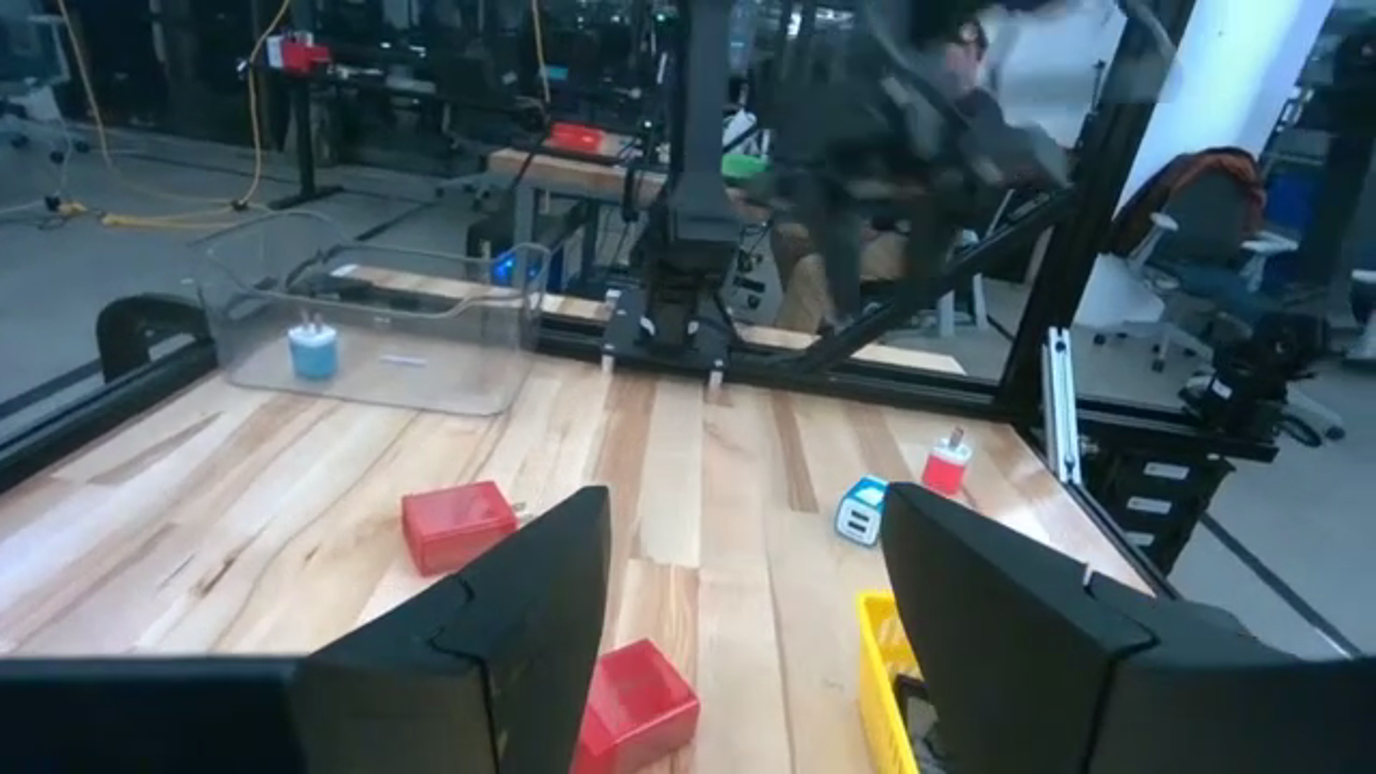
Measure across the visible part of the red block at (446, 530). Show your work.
True size ≈ 6.1 cm
Endpoints: (404, 538), (514, 518)
Size in the image = √((514 − 404)² + (538 − 518)²) = 112 px
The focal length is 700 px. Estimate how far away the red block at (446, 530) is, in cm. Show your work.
Depth = focal length × true size / size in the image = 700 × 6.1 / 112 = 38.1 cm
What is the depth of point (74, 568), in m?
0.357
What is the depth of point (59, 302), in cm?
276.3
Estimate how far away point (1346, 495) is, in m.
2.895
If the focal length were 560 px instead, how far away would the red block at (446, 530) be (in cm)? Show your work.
Depth = focal length × true size / size in the image = 560 × 6.1 / 112 = 30.5 cm
